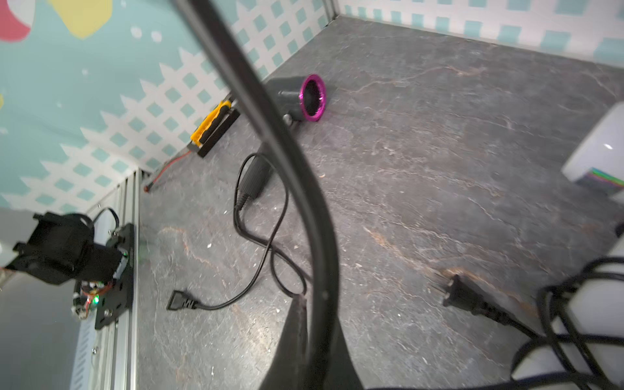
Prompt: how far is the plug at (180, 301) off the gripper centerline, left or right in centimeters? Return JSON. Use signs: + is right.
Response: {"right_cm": -18.9}

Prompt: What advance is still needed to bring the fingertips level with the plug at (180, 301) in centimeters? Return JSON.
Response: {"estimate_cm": 15.6}

